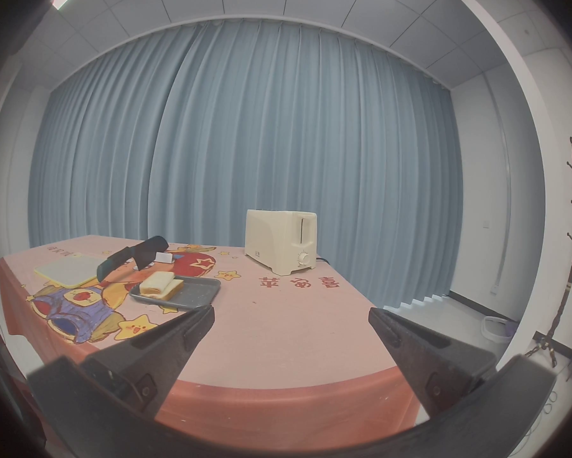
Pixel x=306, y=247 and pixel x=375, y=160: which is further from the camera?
I think pixel x=375, y=160.
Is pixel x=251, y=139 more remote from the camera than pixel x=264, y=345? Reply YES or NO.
YES
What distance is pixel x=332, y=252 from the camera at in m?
The camera is 1.255 m from pixel x=332, y=252.
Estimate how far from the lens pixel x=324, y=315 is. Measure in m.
0.248 m, roughly.
